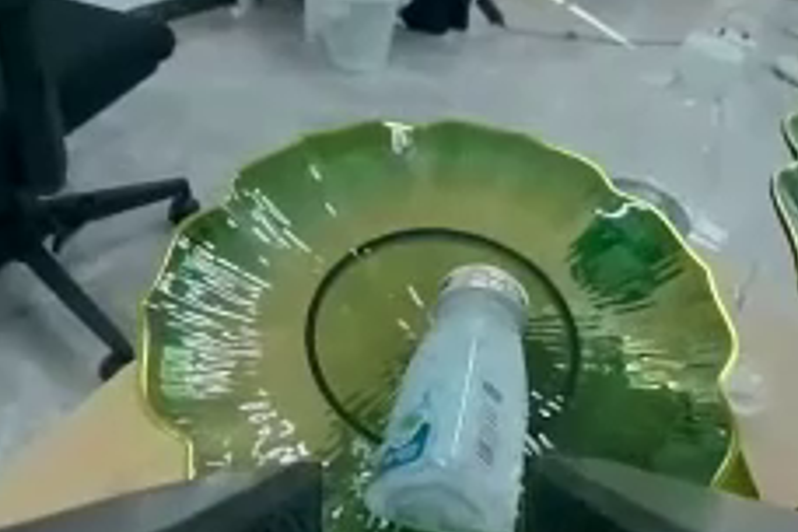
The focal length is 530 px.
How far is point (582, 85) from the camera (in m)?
1.764
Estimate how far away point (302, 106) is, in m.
1.455
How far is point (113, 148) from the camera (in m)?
1.220
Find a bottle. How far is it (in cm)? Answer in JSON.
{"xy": [449, 463], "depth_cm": 12.1}
